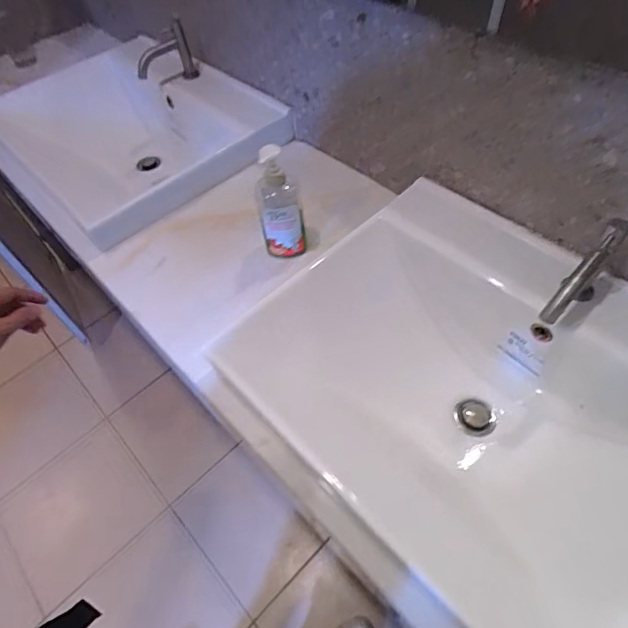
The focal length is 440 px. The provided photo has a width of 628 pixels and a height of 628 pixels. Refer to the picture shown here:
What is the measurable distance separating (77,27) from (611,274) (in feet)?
4.94

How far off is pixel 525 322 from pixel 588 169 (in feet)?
0.73

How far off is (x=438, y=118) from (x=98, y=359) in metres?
1.47

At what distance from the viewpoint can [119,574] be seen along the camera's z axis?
1.22 m

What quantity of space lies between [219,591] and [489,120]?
1272 mm

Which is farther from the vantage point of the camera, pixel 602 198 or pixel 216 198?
pixel 216 198

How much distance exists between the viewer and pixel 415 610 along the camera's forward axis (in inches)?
17.69

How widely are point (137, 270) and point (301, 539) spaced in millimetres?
901

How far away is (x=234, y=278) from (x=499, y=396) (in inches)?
18.46

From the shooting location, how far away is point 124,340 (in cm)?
170.1

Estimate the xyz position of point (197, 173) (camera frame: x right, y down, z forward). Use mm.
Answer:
(-238, -286, 897)

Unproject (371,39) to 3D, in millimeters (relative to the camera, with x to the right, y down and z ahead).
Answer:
(88, -424, 678)

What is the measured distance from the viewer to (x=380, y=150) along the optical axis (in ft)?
2.68

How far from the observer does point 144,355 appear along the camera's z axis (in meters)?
1.64

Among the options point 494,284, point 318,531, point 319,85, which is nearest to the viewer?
point 494,284

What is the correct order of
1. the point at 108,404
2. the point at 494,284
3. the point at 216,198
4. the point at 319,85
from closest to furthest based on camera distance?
the point at 494,284 → the point at 319,85 → the point at 216,198 → the point at 108,404

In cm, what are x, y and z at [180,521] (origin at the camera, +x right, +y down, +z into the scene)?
(-39.4, 61.6, 130.4)

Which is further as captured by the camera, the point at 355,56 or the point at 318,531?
the point at 318,531

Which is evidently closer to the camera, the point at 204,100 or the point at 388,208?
the point at 388,208

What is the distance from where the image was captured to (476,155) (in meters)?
0.67

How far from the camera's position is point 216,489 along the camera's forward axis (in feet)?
4.42

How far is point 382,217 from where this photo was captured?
72.1cm

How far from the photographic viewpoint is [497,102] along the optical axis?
0.59m
